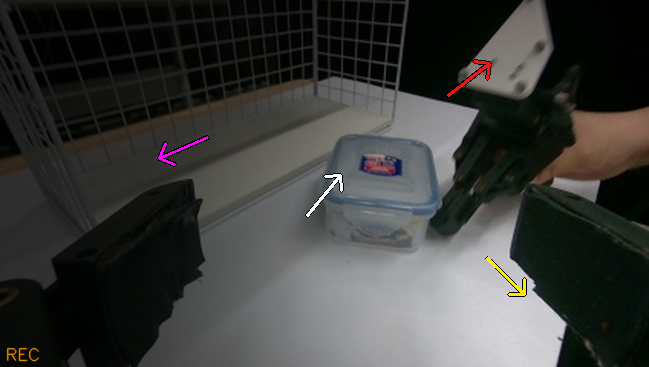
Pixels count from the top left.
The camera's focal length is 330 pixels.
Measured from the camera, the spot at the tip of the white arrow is 27.5 centimetres away.
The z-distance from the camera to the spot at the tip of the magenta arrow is 37.2 centimetres.
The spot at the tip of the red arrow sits 23.7 centimetres from the camera.
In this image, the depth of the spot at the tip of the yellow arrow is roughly 23.6 centimetres.
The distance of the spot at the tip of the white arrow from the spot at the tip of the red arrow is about 13.7 centimetres.
